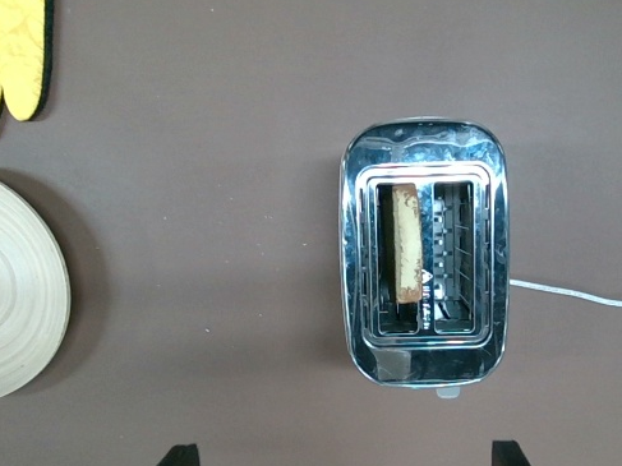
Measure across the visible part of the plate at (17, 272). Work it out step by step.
Physical span ~ 24.9 cm
Opposite edges: (19, 197), (19, 387)
Span in the image = 387 - 197 = 190 px
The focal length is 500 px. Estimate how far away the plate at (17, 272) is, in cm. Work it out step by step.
Distance = focal length * physical span / span in the image = 500 * 24.9 / 190 = 65.5 cm
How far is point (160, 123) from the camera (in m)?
0.620
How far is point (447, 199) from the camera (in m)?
0.506
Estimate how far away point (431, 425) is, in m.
0.661
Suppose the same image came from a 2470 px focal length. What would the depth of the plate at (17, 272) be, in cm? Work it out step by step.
Distance = focal length * physical span / span in the image = 2470 * 24.9 / 190 = 323.7 cm
